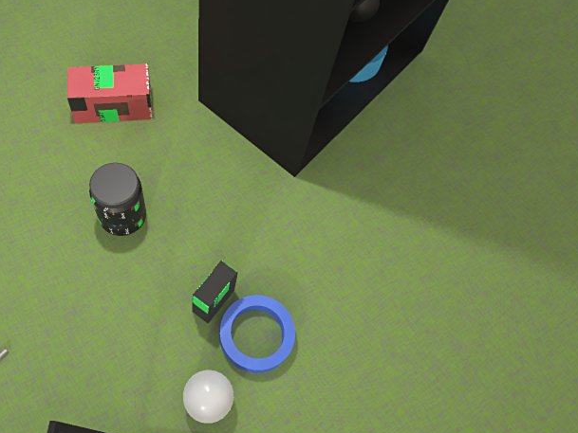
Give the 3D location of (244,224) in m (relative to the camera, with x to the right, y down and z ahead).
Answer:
(-0.071, 0.012, 0.895)

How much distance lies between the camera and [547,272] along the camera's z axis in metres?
0.94

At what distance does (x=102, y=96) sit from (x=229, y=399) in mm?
501

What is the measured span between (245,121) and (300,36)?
0.25m

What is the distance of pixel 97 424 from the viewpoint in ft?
2.42

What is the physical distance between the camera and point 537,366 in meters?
0.87

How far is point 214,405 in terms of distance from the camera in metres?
0.71

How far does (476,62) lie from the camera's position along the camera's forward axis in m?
1.11

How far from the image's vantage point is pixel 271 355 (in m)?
0.79

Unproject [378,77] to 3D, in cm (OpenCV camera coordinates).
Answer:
(16.2, -25.5, 105.2)

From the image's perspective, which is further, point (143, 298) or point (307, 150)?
point (307, 150)

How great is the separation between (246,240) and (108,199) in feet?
0.74

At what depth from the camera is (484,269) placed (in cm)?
92.3

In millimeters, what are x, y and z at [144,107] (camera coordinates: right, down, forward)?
(-238, -180, 920)

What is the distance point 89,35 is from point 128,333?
0.56m

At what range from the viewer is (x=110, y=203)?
2.495ft

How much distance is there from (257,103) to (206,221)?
19.9 centimetres

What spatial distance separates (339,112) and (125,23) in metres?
0.43

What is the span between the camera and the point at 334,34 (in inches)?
25.79
